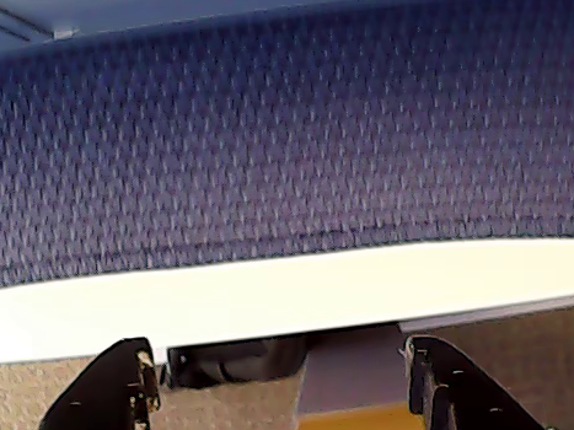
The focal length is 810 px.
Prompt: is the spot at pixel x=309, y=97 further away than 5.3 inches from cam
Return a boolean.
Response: true

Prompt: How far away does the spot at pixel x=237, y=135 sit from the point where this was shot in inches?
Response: about 12.4 inches

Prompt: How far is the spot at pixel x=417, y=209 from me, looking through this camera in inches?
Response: about 12.1 inches

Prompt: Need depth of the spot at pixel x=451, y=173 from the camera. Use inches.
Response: about 11.9 inches

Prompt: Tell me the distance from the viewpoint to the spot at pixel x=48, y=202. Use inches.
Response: about 13.0 inches

